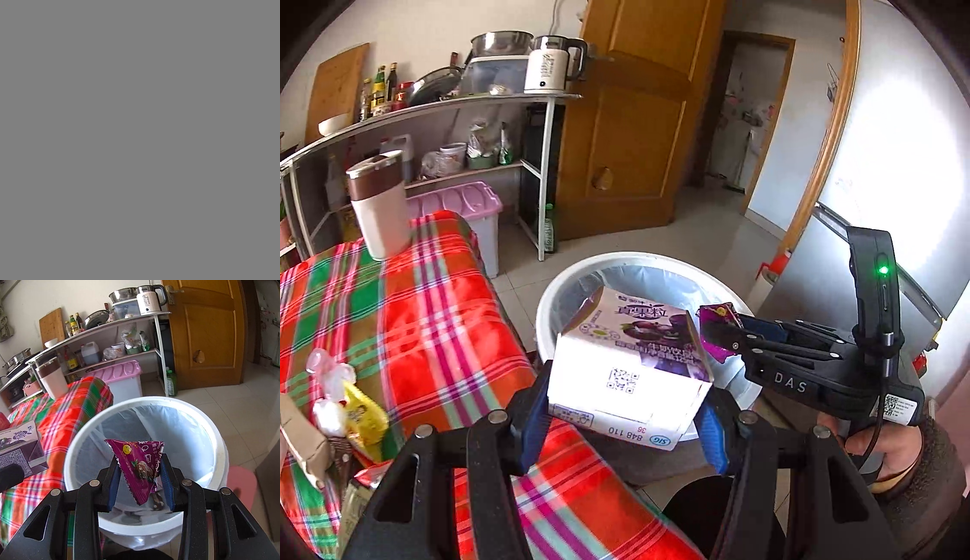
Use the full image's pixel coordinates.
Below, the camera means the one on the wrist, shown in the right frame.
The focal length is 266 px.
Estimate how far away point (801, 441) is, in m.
0.061
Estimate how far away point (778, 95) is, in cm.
151.3
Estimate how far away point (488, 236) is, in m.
0.859
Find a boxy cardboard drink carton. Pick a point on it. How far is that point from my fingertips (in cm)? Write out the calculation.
Where the fingertips would meet: pixel (621, 364), depth ~ 13.1 cm
Boxy cardboard drink carton: pixel (625, 366), depth ~ 8.2 cm
Ahead = object depth - fingertip depth = 8.2 - 13.1 = -4.9 cm
Right of the fingertips ~ 0.2 cm
Down from the fingertips ~ -1.3 cm
Total distance = sqrt(ahead**2 + right**2 + down**2) = sqrt((-4.9)**2 + 0.2**2 + (-1.3)**2) = 5.1 cm
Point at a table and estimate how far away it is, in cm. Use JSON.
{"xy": [423, 311], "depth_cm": 21.1}
